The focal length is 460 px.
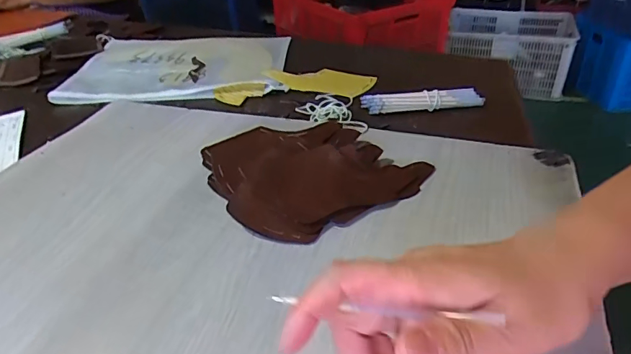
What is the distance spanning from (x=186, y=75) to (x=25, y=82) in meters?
0.28

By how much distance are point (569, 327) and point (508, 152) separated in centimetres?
30.0

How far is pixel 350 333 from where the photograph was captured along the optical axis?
22.8 centimetres

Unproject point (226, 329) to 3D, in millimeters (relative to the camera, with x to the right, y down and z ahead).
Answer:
(-61, 105, 313)

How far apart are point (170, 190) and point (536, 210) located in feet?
1.11

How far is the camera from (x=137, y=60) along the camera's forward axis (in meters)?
0.77

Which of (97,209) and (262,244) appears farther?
(97,209)

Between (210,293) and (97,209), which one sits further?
(97,209)

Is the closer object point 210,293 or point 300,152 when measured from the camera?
point 210,293

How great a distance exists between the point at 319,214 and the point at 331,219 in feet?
0.04

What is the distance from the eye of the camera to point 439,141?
503mm

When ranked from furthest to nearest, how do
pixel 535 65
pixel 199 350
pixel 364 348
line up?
pixel 535 65
pixel 199 350
pixel 364 348

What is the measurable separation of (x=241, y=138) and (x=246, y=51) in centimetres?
34.5

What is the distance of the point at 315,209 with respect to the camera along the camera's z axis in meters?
0.39

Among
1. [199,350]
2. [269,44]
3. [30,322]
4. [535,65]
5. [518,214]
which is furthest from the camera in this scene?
[535,65]

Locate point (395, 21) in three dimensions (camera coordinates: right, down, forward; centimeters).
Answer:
(36.1, -69.7, 204.8)

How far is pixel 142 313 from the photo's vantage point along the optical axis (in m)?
0.33

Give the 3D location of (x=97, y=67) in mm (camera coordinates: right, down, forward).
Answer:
(-359, -181, 750)

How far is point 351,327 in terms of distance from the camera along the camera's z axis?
0.23 m

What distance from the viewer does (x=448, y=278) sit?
20.0 cm

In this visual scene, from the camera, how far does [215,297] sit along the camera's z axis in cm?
33.5

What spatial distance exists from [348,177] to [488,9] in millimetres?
2592

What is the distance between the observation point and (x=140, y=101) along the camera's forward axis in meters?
0.64
